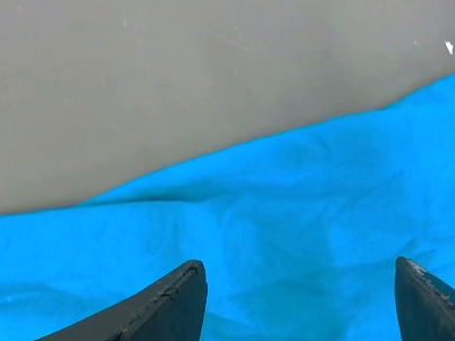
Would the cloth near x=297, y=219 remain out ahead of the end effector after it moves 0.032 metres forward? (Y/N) Y
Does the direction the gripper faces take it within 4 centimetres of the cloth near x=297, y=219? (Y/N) Y
